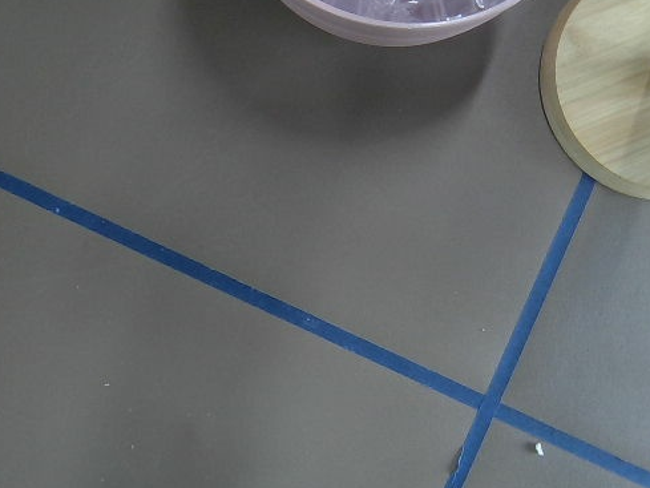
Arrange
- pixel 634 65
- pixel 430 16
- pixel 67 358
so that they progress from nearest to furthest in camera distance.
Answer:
pixel 430 16 → pixel 67 358 → pixel 634 65

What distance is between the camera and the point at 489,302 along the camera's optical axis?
1.246 ft

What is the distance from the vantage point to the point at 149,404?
362 millimetres

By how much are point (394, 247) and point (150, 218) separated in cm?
14.9

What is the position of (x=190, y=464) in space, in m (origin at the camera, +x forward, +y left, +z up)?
(0.360, 0.079, -0.130)

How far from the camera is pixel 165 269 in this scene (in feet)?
1.213

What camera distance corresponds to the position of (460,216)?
0.384m

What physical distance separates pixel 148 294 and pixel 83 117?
0.115m

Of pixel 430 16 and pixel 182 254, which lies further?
pixel 182 254

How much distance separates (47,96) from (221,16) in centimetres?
11.7

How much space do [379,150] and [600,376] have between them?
0.196 meters

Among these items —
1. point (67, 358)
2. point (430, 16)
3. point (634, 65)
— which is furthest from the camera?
point (634, 65)

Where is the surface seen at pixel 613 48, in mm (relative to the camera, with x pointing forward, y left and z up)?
(386, -180, 122)

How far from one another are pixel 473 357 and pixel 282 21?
24.0 cm

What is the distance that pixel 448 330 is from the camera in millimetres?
377

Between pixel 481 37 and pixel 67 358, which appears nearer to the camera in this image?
pixel 67 358

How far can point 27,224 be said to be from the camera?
0.367 m

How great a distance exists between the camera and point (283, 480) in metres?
0.363

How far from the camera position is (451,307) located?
1.241 ft

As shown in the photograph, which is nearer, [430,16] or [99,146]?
[430,16]

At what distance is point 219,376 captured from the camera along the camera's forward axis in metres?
0.366

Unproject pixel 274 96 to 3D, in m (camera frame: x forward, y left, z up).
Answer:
(0.383, 0.031, 0.092)

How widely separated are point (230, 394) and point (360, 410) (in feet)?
0.259
